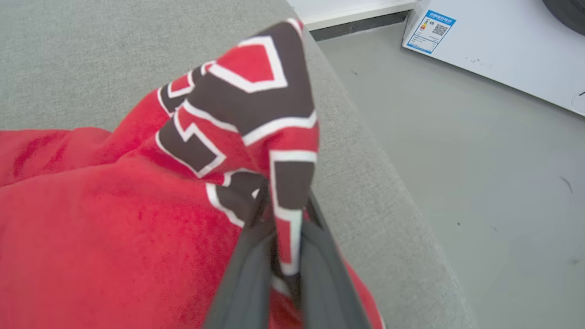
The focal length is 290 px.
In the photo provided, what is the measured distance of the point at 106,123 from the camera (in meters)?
0.199

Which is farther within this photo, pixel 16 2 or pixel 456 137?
pixel 456 137

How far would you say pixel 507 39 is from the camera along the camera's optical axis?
0.633 meters

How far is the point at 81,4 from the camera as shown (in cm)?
25.1

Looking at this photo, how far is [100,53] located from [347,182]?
0.221m

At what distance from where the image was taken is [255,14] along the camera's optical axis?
281 mm

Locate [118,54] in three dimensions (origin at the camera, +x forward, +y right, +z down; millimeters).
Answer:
(228, -142, -90)

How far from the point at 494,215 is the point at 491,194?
48mm

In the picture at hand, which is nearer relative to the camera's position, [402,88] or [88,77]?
[88,77]

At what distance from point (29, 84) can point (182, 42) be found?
120 millimetres

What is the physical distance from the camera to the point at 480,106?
0.723 meters

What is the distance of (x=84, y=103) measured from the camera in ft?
0.664

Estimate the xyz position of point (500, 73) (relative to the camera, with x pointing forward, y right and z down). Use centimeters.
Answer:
(70.4, 50.0, -21.9)

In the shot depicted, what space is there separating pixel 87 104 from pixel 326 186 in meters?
0.183

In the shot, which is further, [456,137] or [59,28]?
[456,137]

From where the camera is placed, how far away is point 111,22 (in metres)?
0.244

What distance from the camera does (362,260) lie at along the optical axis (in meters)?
0.183

